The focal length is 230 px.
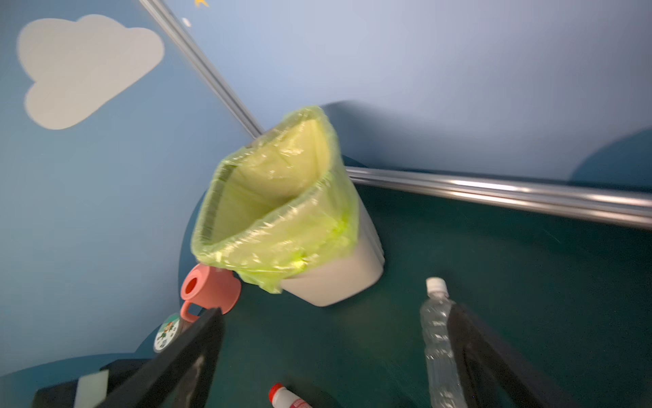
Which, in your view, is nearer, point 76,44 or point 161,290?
point 76,44

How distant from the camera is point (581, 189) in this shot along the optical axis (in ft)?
1.05

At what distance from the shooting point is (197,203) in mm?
691

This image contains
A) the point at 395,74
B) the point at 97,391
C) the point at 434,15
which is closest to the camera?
the point at 97,391

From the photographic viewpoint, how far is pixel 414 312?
41.3 centimetres

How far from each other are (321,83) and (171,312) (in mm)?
754

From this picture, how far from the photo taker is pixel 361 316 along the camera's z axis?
0.45 m

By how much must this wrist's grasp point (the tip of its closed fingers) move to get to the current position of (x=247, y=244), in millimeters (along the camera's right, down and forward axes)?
(-98, 14, 190)

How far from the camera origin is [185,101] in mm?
632

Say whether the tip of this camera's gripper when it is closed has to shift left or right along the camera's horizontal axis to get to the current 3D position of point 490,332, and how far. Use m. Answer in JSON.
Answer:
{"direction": "right", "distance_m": 0.053}

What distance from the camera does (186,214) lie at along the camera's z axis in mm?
677

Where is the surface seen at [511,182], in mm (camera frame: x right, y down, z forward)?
(307, -10, 377)

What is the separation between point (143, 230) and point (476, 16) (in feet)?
2.66

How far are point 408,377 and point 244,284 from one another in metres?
0.48

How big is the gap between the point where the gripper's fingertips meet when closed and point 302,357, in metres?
0.46

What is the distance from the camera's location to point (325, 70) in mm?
452

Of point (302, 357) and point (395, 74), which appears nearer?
point (395, 74)

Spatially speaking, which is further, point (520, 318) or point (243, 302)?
point (243, 302)

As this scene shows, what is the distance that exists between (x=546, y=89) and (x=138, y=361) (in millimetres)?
604

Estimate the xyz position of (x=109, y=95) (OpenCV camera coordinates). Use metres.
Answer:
(-0.514, -0.207, 0.536)

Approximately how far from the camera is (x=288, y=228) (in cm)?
28.0

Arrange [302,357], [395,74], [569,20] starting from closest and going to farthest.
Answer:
[569,20] → [395,74] → [302,357]

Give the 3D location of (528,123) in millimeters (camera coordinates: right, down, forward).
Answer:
(291, -88, 328)

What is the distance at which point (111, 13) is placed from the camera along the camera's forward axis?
1.707 feet

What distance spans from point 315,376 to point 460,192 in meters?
0.42

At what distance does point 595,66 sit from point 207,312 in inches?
16.12

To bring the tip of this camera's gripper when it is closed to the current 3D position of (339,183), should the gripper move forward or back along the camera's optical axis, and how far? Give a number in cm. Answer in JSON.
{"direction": "forward", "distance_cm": 19.1}
